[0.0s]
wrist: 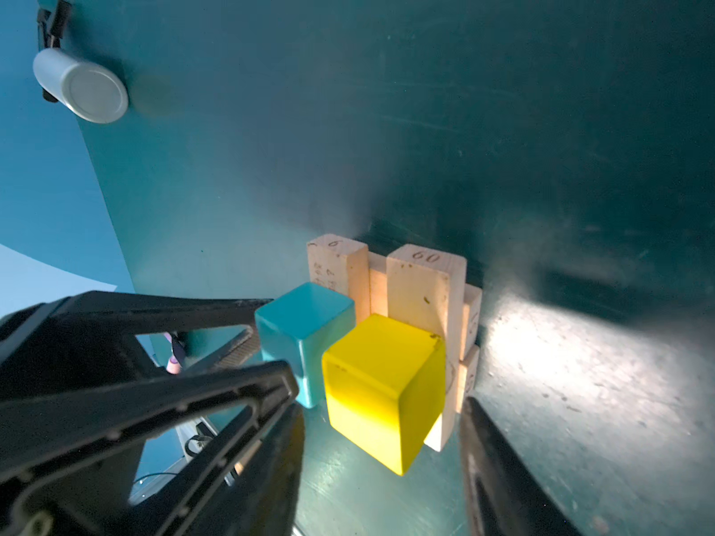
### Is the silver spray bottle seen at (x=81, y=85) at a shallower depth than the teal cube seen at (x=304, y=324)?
No

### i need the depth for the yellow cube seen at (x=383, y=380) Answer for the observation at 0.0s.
~8.8 centimetres

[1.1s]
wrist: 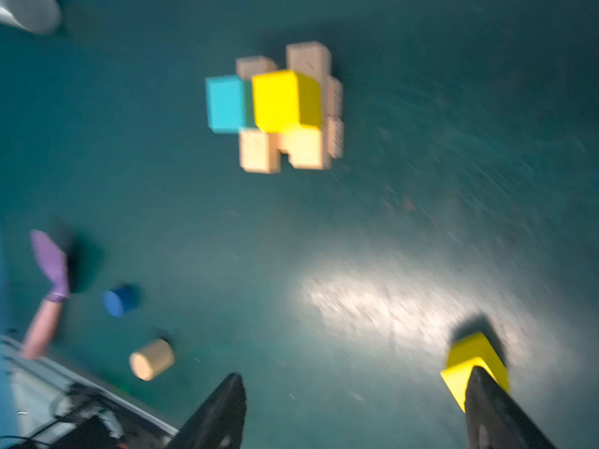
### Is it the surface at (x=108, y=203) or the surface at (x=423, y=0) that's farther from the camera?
The surface at (x=108, y=203)

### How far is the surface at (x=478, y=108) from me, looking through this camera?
~17.9 centimetres

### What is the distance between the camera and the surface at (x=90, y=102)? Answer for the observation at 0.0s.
~27.3 centimetres

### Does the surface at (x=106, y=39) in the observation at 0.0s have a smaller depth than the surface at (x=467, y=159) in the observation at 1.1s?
No

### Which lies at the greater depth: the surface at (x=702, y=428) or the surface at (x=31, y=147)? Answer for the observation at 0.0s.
The surface at (x=31, y=147)

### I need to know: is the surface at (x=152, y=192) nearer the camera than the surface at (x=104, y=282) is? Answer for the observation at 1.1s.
Yes

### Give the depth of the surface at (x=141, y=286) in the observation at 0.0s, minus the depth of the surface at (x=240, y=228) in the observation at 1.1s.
22.4 centimetres

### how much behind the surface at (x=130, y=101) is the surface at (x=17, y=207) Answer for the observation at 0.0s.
~16.2 centimetres

